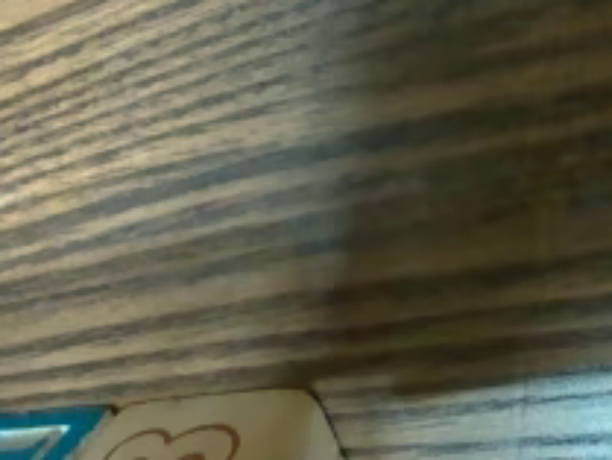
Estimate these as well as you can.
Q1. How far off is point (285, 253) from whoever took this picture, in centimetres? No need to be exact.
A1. 10

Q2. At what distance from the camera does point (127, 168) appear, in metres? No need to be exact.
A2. 0.11

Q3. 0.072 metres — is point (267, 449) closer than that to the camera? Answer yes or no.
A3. no

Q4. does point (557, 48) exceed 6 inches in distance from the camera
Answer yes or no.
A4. no

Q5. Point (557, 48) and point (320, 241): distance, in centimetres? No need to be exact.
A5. 3

